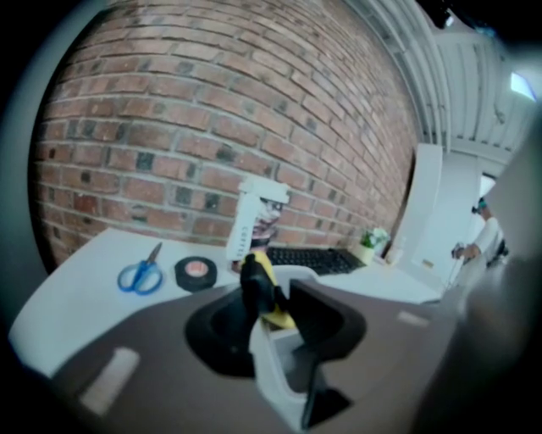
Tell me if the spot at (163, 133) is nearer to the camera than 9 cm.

no

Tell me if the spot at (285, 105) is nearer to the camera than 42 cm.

yes

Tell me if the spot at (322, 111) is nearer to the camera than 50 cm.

yes

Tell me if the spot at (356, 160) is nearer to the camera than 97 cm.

yes

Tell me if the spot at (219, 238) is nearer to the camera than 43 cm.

yes

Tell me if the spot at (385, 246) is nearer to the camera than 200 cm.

yes

